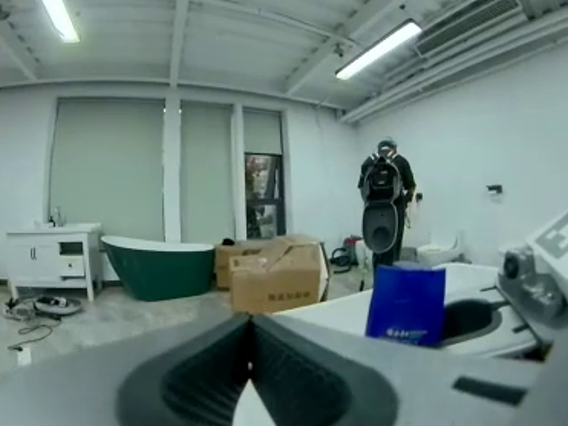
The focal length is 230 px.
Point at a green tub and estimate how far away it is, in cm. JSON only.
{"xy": [153, 271], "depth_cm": 220.9}
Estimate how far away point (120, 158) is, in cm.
288.3
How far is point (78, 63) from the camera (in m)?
2.355
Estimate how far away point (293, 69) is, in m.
3.060
